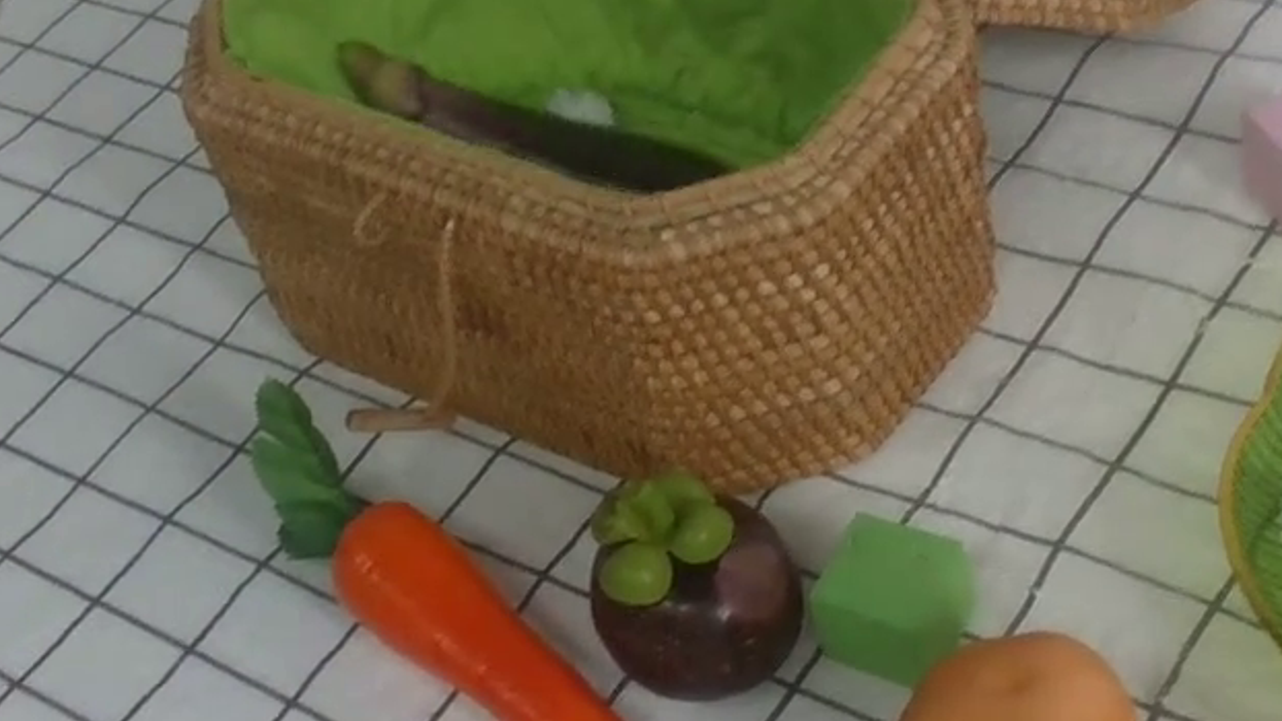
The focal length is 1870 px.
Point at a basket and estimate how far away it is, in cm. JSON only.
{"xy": [705, 328], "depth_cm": 55.6}
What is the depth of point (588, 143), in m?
0.696
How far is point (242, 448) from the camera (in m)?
0.701
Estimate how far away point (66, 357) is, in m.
0.764
